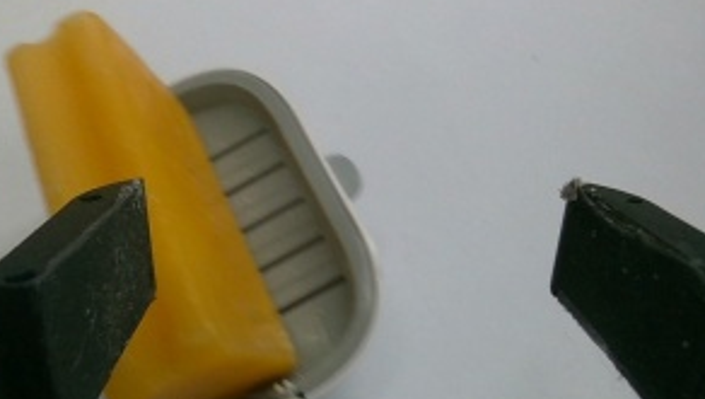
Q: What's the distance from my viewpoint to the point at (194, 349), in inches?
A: 4.9 in
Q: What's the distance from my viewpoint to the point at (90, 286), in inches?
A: 3.1 in
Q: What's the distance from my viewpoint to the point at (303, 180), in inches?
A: 7.9 in
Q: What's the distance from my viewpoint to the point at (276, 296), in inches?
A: 7.2 in
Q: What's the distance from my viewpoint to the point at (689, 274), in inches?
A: 2.9 in
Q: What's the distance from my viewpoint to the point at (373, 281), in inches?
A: 7.0 in
